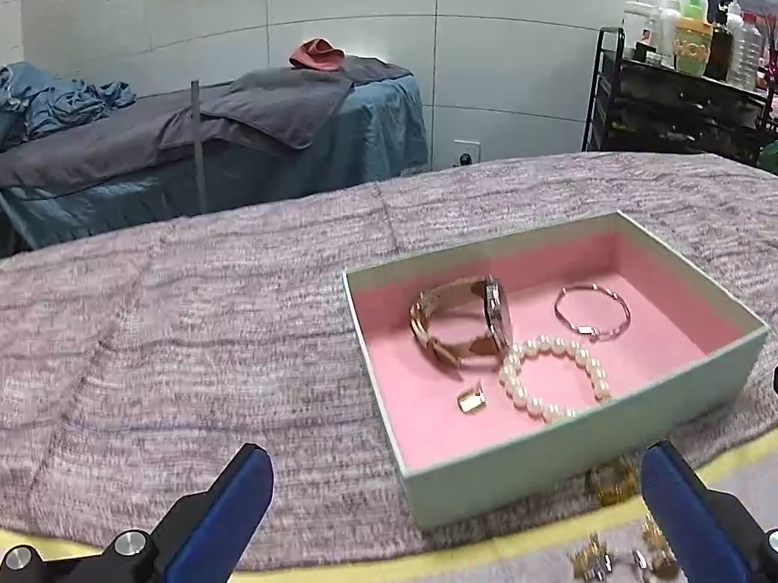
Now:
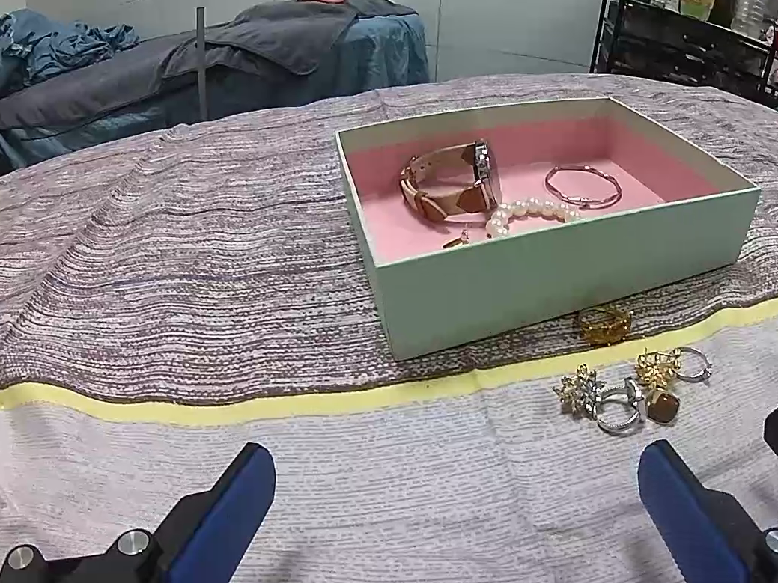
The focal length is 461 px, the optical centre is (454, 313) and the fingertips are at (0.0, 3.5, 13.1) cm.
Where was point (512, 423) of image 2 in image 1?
out of view
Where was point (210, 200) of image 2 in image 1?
[218, 328]
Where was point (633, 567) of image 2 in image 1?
out of view
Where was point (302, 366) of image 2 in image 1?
[333, 536]
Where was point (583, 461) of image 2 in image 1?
out of view
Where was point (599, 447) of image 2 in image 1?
out of view
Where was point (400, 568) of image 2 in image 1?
out of view
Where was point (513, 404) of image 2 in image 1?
[530, 573]
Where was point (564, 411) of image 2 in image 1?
[576, 576]
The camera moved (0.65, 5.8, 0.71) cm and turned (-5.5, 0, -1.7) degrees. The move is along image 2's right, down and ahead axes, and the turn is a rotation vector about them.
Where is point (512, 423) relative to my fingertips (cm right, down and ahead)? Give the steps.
In image 1: out of view, so can't triangulate
Depth by eye ≈ 16.3 cm
Right of the camera = (x - centre x) × depth / focal length = (512 - 454) × 16.3 / 461 = 2.1 cm
Down from the camera = (y - centre y) × depth / focal length = (423 - 313) × 16.3 / 461 = 3.9 cm
From the fingertips = (right, down, depth) - fingertips = (2.1, 3.9, 16.3) - (0.0, 3.5, 13.1) = (2.1, 0.4, 3.2) cm
Would closing now pinch that exact spot? no
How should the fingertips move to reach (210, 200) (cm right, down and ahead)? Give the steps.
In image 1: (218, 328)
Lens distortion: too large to triangulate
Depth by eye ≈ 28.7 cm
Right of the camera ≈ -17.2 cm
Down from the camera ≈ -8.0 cm
From the fingertips = (right, down, depth) - fingertips = (-17.2, -8.0, 28.7) - (0.0, 3.5, 13.1) = (-17.2, -11.5, 15.6) cm
Would closing now pinch that exact spot? no
